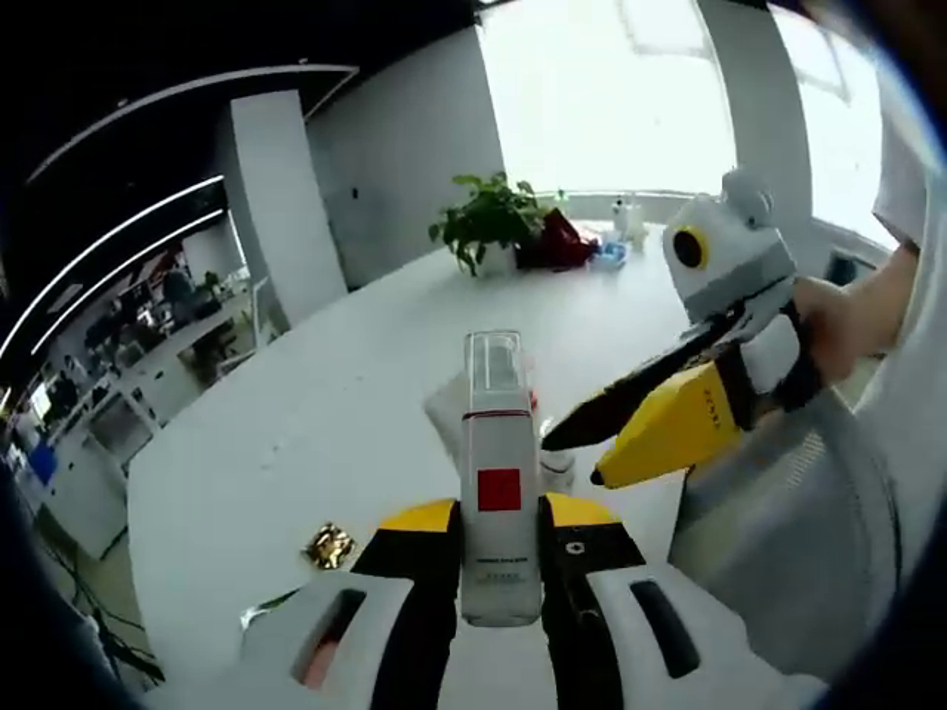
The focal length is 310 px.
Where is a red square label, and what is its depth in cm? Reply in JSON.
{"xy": [499, 474], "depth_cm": 10.2}
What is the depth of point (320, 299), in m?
2.675
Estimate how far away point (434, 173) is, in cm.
242.7
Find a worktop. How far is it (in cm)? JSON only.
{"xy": [341, 429], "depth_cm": 49.0}
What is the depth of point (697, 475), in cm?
27.8
